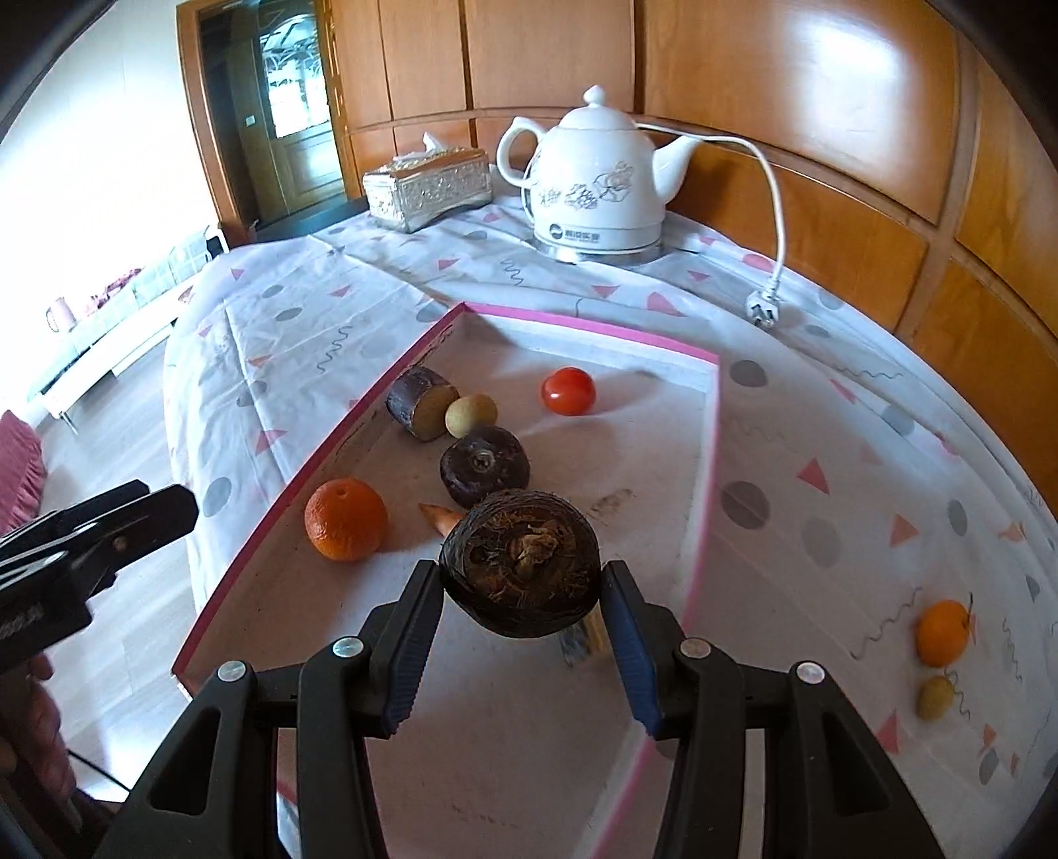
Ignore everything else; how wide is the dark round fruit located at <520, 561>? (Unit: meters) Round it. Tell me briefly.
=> Just about 0.04 metres.
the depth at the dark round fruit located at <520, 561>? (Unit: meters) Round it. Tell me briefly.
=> Its depth is about 0.11 metres.
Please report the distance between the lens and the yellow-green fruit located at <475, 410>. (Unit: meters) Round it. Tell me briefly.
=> The yellow-green fruit located at <475, 410> sits about 0.21 metres away.
